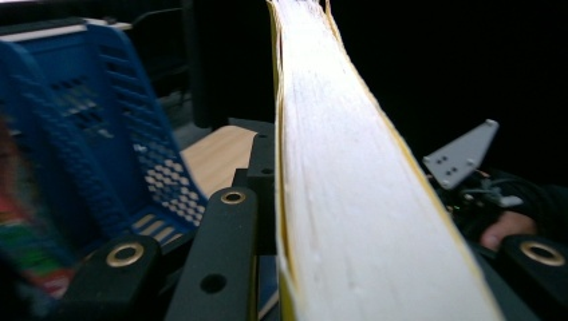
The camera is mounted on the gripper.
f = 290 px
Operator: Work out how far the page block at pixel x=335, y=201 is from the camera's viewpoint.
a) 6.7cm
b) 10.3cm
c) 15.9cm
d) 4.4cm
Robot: a) 6.7cm
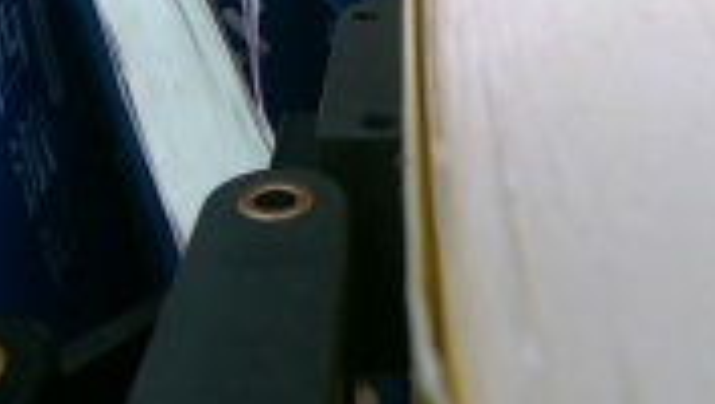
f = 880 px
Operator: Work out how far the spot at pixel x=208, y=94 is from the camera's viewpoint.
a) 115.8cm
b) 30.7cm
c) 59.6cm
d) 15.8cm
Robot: d) 15.8cm
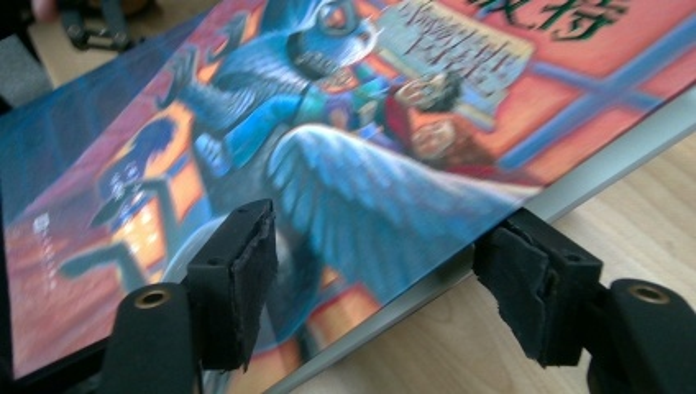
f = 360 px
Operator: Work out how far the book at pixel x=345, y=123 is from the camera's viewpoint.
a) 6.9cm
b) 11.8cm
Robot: b) 11.8cm
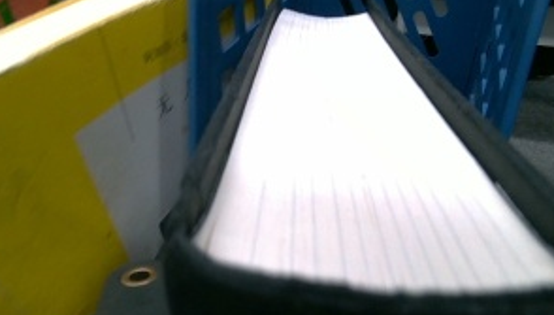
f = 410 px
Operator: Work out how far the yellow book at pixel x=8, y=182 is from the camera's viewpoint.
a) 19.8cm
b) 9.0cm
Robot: b) 9.0cm
